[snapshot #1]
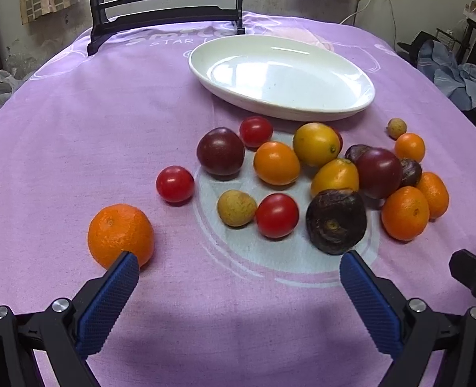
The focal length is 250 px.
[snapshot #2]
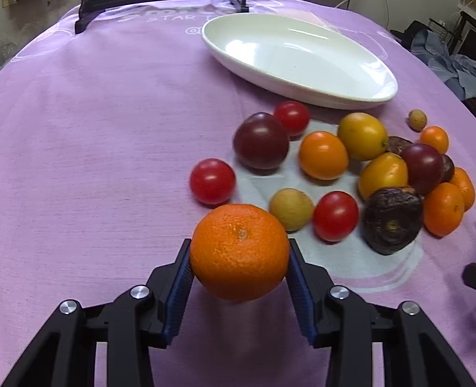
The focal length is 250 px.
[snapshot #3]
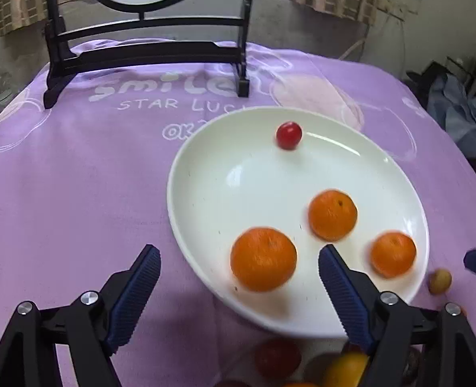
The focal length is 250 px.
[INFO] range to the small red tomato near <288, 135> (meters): 0.262
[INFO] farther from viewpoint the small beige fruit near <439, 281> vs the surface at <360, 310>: small beige fruit near <439, 281>
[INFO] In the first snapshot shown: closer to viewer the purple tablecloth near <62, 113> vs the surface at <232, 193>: surface at <232, 193>
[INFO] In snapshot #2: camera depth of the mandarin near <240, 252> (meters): 0.093
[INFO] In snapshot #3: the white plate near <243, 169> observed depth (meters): 0.249
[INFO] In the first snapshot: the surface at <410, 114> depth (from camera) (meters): 0.295
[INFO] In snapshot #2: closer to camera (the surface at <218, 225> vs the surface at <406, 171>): surface at <218, 225>
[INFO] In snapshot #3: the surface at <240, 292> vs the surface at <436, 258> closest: surface at <240, 292>
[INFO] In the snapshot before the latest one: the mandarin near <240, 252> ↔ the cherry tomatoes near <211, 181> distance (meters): 0.057
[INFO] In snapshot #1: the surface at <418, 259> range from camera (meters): 0.158
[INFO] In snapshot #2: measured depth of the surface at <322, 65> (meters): 0.282
